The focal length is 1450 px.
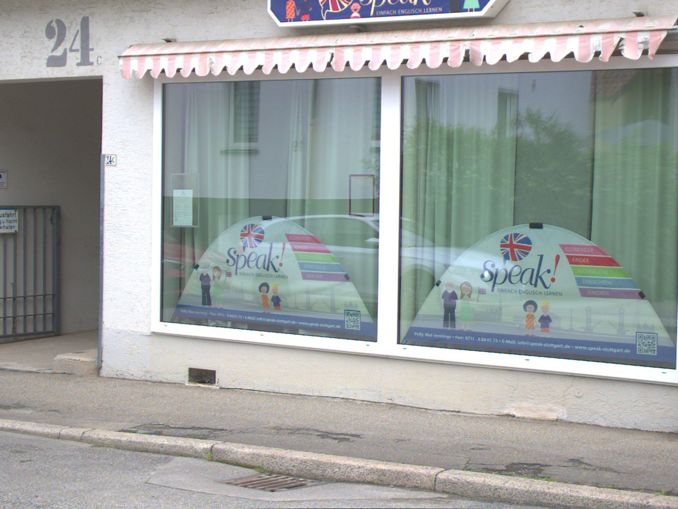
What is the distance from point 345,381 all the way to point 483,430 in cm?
134

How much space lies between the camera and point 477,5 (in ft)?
33.5

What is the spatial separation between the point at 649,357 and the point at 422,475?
6.39 feet

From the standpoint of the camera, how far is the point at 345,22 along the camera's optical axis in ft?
35.7

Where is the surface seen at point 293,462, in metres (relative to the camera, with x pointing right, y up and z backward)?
(-0.29, -1.30, -9.20)

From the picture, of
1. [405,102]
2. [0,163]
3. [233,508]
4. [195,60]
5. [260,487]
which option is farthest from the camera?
[0,163]

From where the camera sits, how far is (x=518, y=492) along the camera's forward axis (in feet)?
27.1

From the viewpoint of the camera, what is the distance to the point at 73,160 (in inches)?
618

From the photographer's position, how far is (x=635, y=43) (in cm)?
944

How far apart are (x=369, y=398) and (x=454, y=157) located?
193 cm

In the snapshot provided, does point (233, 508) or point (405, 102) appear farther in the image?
point (405, 102)

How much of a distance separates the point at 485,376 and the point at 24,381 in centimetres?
463

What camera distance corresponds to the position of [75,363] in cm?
1305

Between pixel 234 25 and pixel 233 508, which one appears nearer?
pixel 233 508

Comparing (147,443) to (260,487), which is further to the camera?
(147,443)

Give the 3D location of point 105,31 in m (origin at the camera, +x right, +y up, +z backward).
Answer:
(-2.02, 1.91, -12.56)

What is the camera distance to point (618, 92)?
10.00m

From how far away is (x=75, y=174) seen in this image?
15739 millimetres

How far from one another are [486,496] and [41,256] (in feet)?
27.0

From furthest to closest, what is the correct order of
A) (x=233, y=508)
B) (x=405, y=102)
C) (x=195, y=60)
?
(x=195, y=60) > (x=405, y=102) > (x=233, y=508)

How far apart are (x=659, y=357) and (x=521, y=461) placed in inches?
50.5

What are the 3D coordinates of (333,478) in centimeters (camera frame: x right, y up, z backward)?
(-3, -137, -893)

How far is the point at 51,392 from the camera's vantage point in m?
12.4
